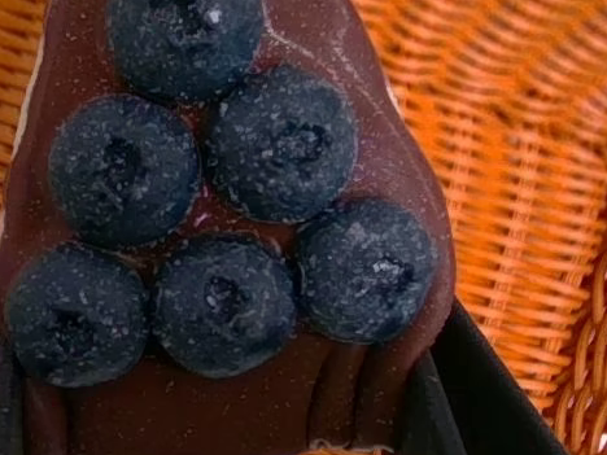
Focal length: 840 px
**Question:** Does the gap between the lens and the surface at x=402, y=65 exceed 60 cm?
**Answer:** No

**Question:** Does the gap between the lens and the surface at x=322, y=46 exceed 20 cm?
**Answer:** No

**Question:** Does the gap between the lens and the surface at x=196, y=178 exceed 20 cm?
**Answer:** No

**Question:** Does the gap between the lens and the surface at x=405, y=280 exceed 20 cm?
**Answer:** No

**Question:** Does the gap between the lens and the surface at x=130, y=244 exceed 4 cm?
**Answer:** Yes

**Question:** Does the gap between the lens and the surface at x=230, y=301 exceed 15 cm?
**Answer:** No

